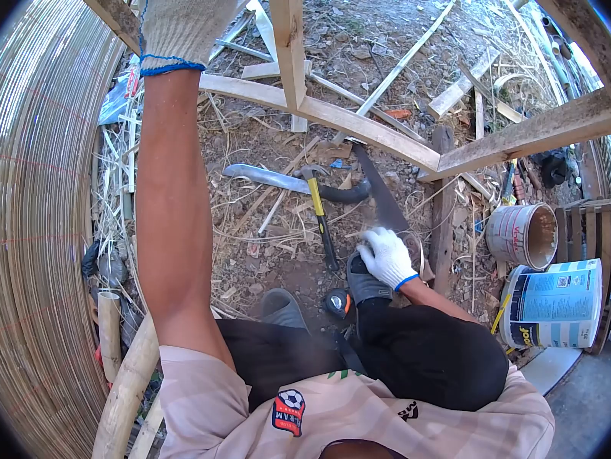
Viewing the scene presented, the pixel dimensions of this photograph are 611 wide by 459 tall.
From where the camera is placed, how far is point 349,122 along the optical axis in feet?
1.610

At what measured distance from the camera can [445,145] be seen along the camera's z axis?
515 mm

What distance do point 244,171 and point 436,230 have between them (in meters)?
0.529

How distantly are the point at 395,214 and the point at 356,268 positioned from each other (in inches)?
6.52

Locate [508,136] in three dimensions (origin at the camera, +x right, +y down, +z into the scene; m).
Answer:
(0.325, -0.148, 0.247)

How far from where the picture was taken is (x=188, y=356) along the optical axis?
0.539 feet

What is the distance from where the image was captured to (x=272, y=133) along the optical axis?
597 millimetres

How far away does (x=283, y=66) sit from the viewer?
32.0 centimetres

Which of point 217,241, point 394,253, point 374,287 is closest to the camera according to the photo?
point 394,253

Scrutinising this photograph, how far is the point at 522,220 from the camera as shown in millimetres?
409

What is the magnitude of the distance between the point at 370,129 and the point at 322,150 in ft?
0.487

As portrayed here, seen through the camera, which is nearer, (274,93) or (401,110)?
(274,93)

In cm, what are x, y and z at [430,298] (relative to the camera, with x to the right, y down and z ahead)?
(24.6, 13.7, 40.3)

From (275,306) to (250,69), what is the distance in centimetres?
68.4

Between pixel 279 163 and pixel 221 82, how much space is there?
0.902ft

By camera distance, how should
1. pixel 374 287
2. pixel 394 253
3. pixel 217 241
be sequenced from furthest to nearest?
pixel 217 241, pixel 374 287, pixel 394 253

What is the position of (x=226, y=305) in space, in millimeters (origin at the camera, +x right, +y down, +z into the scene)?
(-213, 205, 586)

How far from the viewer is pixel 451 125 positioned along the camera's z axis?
22.47 inches

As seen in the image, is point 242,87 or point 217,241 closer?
point 242,87

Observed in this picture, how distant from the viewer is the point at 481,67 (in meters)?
0.533

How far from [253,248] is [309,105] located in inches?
14.86

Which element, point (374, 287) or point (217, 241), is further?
point (217, 241)

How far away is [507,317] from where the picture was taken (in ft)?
1.675
